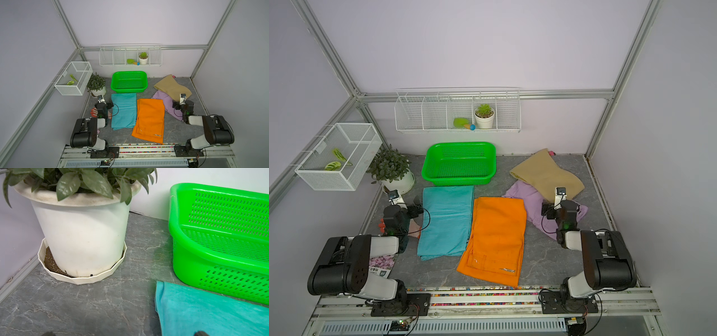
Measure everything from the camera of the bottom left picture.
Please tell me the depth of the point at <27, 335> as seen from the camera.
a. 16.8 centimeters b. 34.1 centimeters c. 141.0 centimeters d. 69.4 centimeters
a.
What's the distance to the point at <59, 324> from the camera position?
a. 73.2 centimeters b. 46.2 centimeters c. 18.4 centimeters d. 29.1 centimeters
c.
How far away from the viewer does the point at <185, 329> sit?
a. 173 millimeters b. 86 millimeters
a.
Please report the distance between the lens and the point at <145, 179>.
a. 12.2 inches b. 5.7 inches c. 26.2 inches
b.
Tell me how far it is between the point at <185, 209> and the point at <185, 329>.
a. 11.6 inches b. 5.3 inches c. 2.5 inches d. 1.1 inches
a.
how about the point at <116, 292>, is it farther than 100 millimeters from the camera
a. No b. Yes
b.
